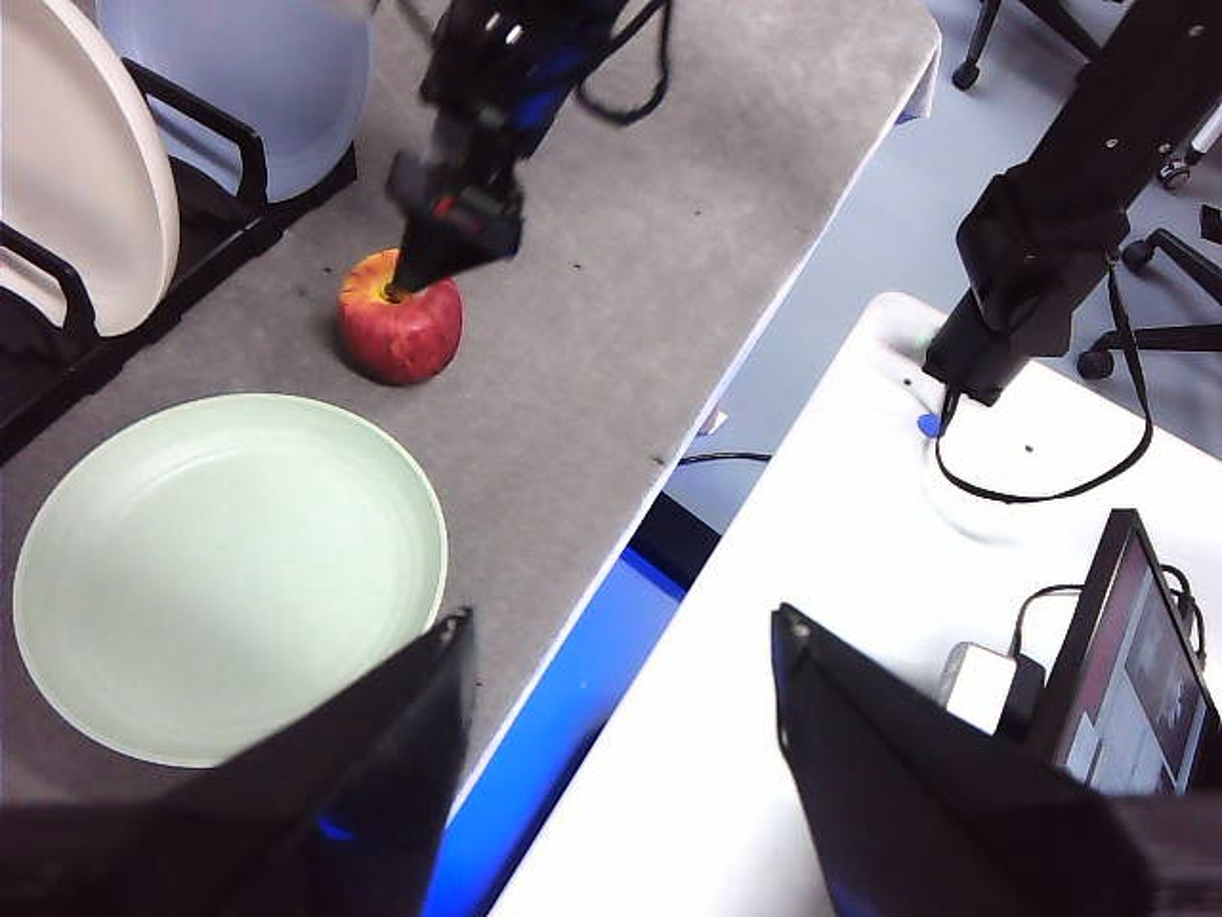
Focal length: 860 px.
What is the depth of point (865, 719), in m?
0.095
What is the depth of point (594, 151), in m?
0.657
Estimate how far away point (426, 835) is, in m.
0.108
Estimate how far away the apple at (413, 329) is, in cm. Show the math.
Actual size: about 7.2 cm
Edges: (342, 289), (455, 352)
Size in pixels = sqrt((455 - 342)^2 + (352 - 289)^2) = 129 px
Depth = focal length * actual size / size in pixels = 860 * 7.2 / 129 = 48.0 cm
